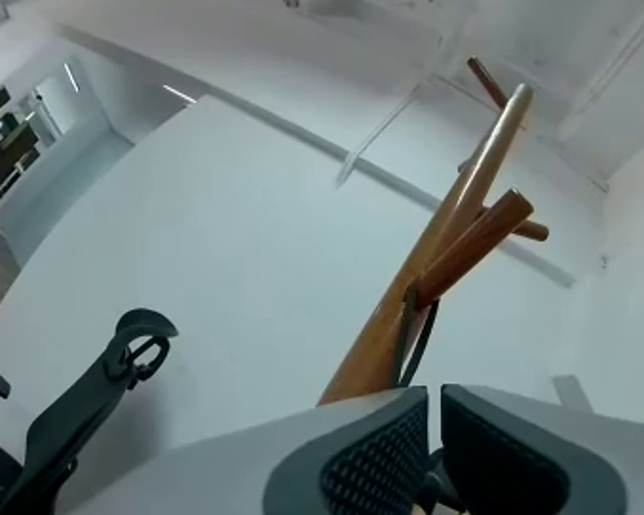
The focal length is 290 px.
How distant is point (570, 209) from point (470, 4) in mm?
1375

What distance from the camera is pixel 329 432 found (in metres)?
0.08

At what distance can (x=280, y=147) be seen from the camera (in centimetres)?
131.3

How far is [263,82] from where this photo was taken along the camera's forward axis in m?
1.49

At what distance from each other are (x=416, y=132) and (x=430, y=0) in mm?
988

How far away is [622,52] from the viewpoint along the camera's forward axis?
0.71 metres

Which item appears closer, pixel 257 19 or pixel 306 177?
pixel 306 177

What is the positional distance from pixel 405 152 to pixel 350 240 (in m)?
0.52

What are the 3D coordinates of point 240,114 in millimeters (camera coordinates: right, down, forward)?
(-438, -696, 1414)

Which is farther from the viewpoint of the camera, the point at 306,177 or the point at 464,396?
the point at 306,177

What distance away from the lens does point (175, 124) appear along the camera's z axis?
139.7 cm

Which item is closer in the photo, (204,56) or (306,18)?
(204,56)

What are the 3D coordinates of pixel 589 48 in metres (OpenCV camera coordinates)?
(1.325, -1.191, 0.870)

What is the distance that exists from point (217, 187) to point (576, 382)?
159.6 centimetres

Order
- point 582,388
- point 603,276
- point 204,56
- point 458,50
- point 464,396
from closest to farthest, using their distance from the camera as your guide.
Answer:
1. point 464,396
2. point 582,388
3. point 603,276
4. point 458,50
5. point 204,56

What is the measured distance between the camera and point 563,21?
888 millimetres

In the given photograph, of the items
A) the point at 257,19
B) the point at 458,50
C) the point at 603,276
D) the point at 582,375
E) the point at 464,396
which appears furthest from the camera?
the point at 257,19

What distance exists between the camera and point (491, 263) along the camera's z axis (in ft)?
3.39

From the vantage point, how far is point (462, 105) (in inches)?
55.68

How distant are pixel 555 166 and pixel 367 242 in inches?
48.57

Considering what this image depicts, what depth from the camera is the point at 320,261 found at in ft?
3.49

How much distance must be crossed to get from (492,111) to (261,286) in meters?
1.60

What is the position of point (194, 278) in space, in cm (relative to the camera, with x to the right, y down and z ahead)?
(-44.9, 7.2, 104.6)
